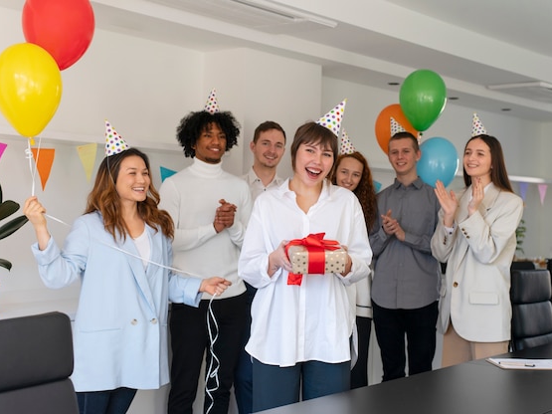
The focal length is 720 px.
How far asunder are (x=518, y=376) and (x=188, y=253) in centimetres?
167

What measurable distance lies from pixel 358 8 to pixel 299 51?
1.73 ft

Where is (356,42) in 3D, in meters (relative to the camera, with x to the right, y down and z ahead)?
(0.54, -1.11, 4.83)

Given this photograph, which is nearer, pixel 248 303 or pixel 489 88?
pixel 248 303

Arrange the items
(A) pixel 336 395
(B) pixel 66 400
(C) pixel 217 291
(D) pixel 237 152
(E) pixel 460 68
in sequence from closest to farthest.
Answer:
(B) pixel 66 400 → (A) pixel 336 395 → (C) pixel 217 291 → (D) pixel 237 152 → (E) pixel 460 68

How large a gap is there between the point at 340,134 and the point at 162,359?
10.6ft

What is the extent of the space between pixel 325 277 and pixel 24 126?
4.24 feet

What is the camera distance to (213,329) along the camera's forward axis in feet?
11.2

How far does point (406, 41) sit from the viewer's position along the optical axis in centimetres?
476

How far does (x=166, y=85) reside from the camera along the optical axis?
460 cm

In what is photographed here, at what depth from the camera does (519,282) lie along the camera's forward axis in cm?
321

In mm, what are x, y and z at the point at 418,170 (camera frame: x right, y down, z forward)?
(858, -219, 4308)

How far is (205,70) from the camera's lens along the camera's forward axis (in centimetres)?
481

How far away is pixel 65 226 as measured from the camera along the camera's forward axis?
13.1 feet

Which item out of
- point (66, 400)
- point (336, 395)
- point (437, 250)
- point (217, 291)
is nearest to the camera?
point (66, 400)

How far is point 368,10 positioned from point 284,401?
9.18 ft

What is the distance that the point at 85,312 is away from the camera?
2.62 m

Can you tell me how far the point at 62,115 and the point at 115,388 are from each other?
195 centimetres

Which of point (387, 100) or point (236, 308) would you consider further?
point (387, 100)

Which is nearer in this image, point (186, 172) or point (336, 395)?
point (336, 395)

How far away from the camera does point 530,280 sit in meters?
3.24

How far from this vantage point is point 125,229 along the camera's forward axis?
2716 millimetres

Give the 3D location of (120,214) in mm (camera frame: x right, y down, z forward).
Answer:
(-594, 29, 2751)
